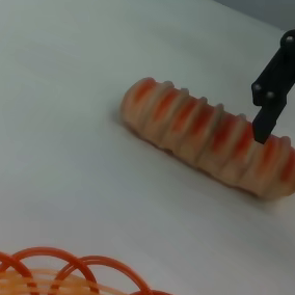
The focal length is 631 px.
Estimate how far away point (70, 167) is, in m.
0.42
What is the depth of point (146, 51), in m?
0.63
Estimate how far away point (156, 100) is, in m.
0.47
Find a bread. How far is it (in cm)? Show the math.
Position in the image: (206, 135)
Opposite edges: (197, 169), (226, 111)
Size in pixels = √((226 - 197)² + (169 - 111)²) = 65 px
Real size ≈ 4.8 cm
Distance from the camera = focal length × real size / size in pixels = 631 × 4.8 / 65 = 46.6 cm
